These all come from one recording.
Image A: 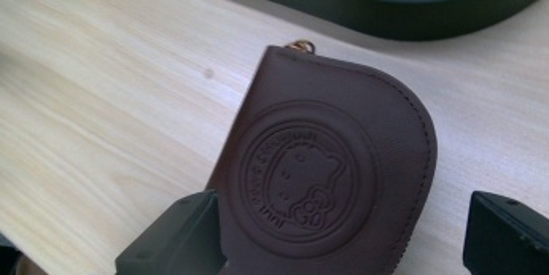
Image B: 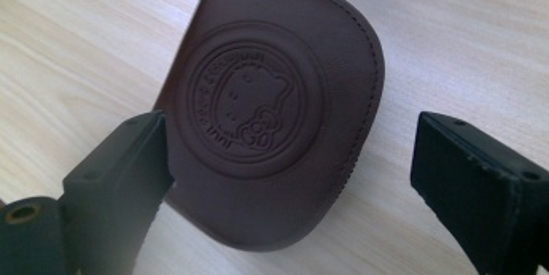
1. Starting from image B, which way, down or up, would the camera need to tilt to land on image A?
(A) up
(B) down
A
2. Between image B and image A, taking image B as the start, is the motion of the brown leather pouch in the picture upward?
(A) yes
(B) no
B
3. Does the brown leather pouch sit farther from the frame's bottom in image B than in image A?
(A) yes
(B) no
A
